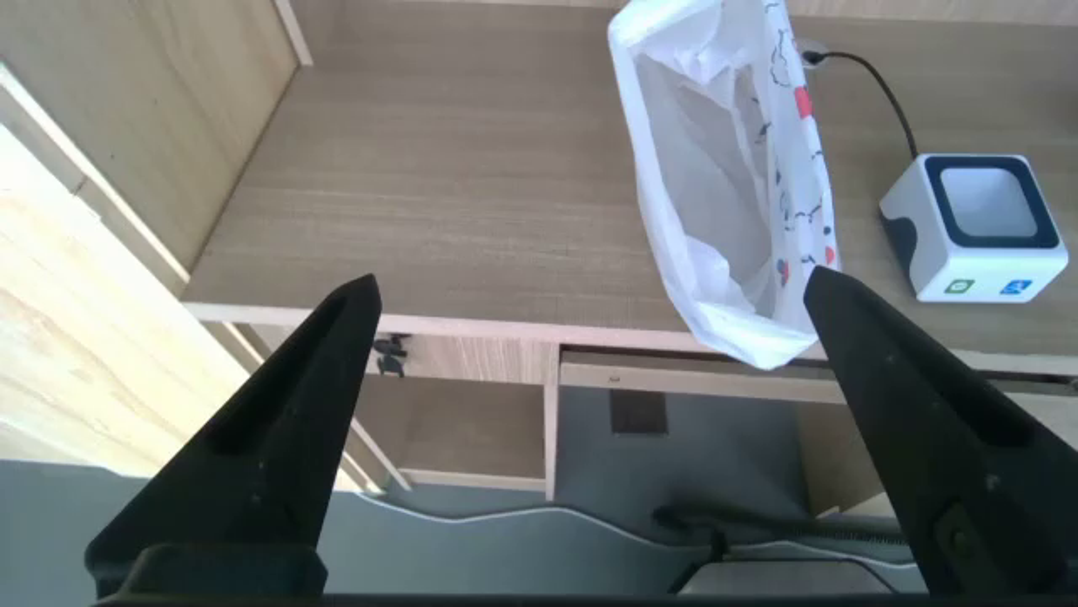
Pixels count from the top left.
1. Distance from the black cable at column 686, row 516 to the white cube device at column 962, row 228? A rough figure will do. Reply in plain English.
Straight-line distance, the white cube device at column 962, row 228 to the black cable at column 686, row 516: 77 cm.
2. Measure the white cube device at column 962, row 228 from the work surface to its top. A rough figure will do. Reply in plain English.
The white cube device at column 962, row 228 rises 7 cm from the work surface.
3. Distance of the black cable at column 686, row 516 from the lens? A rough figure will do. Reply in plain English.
In camera coordinates, the black cable at column 686, row 516 has a depth of 105 cm.
